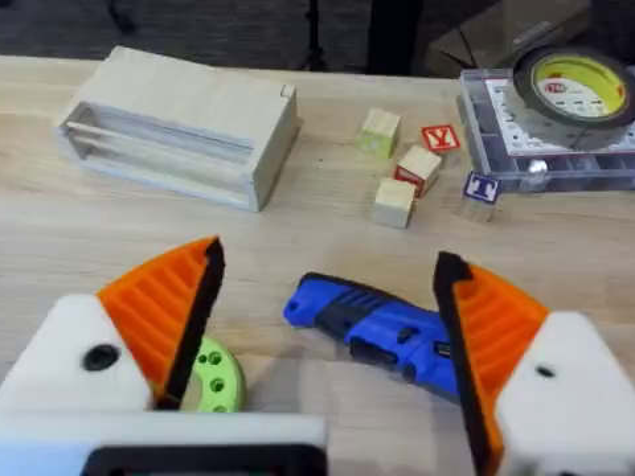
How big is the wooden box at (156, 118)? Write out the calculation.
True span ≈ 19.3 cm
Endpoints: (75, 98), (287, 152)
Span in pixels = sqrt((287 - 75)^2 + (152 - 98)^2) = 219 px
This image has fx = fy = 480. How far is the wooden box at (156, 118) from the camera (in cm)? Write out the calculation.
Depth = focal length * true span / span in pixels = 480 * 19.3 / 219 = 42.3 cm
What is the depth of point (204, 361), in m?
0.348
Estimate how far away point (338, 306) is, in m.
0.346
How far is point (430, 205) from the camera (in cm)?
43.7
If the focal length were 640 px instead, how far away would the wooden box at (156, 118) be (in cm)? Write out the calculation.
Depth = focal length * true span / span in pixels = 640 * 19.3 / 219 = 56.4 cm
